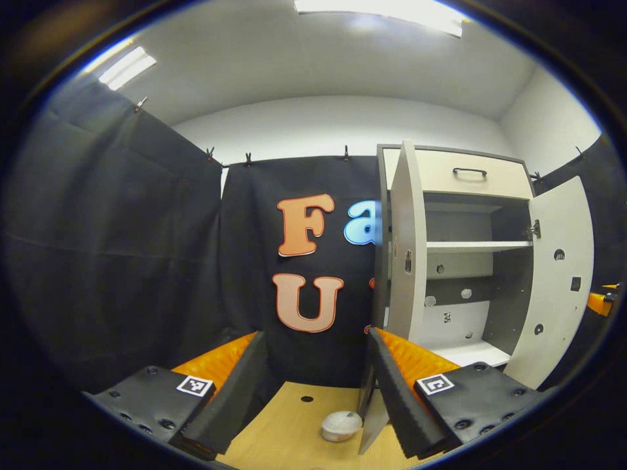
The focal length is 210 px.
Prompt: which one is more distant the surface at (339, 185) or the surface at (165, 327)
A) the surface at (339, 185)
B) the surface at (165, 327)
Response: A

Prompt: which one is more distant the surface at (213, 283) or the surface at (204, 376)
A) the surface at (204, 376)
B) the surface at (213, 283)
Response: B

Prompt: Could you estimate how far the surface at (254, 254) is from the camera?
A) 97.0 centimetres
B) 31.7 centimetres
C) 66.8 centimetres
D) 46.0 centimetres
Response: A

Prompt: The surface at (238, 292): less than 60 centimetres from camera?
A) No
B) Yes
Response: A

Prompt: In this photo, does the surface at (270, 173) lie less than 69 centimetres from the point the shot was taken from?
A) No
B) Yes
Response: A

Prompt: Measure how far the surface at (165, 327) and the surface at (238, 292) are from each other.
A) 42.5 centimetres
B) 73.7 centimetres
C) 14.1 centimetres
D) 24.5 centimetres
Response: A

